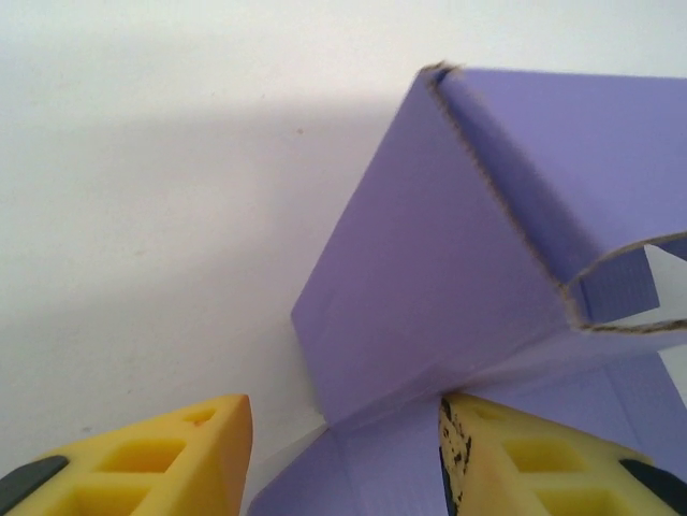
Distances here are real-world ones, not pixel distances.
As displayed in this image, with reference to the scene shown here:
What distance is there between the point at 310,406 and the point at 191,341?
0.046 meters

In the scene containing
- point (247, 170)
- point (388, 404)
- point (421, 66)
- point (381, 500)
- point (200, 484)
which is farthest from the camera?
point (421, 66)

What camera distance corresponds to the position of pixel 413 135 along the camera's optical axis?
7.3cm

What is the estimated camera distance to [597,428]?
0.583 feet

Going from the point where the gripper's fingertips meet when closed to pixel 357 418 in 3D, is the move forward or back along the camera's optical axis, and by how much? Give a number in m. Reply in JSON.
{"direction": "forward", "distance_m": 0.027}

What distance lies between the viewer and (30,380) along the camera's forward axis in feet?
0.396

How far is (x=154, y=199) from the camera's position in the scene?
0.153m

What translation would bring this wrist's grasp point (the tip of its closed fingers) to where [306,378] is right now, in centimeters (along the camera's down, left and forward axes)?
(0.8, 1.4, 5.6)

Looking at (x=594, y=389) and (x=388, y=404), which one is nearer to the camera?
(x=388, y=404)

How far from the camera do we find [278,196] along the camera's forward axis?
171mm

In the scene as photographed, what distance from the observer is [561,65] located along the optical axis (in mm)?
286

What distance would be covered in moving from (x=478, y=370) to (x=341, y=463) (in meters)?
0.086

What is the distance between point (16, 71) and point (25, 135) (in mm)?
28

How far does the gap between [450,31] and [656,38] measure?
230 mm

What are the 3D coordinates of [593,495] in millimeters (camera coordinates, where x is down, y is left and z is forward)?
(33, -35, 58)

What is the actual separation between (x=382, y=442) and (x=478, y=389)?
5.3 centimetres

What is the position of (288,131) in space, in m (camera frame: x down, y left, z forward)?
(-0.055, 0.023, 0.184)

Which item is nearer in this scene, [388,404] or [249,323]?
[388,404]

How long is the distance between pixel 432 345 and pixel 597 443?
0.099 ft

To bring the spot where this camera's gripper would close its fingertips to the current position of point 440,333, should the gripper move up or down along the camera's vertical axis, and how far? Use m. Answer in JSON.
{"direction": "up", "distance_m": 0.021}

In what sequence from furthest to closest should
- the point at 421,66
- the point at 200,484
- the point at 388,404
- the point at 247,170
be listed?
the point at 421,66
the point at 247,170
the point at 388,404
the point at 200,484

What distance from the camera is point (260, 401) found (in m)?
0.141

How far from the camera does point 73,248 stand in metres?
0.137

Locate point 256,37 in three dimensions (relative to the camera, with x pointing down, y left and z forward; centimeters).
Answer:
(-10.4, 4.0, 19.8)

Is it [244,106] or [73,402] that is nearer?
[73,402]

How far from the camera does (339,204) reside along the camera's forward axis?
7.09 inches

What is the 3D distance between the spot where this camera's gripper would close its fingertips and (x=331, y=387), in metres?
0.033
